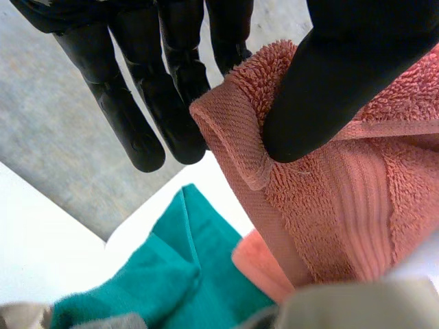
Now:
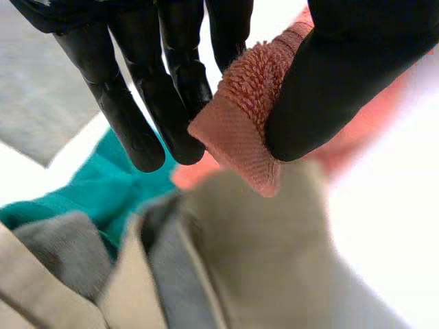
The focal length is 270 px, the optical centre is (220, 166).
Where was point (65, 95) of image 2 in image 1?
[131, 172]
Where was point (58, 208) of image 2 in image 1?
[114, 303]
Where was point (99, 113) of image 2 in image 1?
[160, 188]
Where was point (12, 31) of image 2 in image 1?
[95, 119]
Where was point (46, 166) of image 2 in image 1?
[106, 241]
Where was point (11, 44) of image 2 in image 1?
[93, 130]
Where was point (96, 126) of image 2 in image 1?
[156, 202]
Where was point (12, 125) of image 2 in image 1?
[82, 199]
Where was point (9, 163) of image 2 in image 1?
[74, 237]
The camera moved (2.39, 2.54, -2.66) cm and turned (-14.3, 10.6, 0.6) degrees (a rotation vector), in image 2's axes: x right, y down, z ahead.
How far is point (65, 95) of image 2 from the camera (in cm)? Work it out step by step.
In image 1: (131, 172)
Lens distortion: small
With the camera's turn undone = (131, 172) rotated by (14.3, -10.6, -0.6) degrees = (67, 102)
Disparity in y = 102 − 95 = 7 px, too small to triangulate
Estimated depth ≈ 64.1 cm
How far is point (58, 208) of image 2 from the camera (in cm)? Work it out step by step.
In image 1: (114, 303)
Lens distortion: small
With the camera's turn undone = (114, 303) rotated by (14.3, -10.6, -0.6) degrees = (66, 236)
Disparity in y = 236 − 208 = 28 px
Pixels from centre = 236 − 166 = 70 px
Depth = (focal length × move down − pixels from centre × move ahead) ÷ disparity = (270 × 2.54 − 70 × (-2.66)) ÷ 28 = (685.8 − (-186.2)) ÷ 28 = 872 ÷ 28 = 31.1 cm
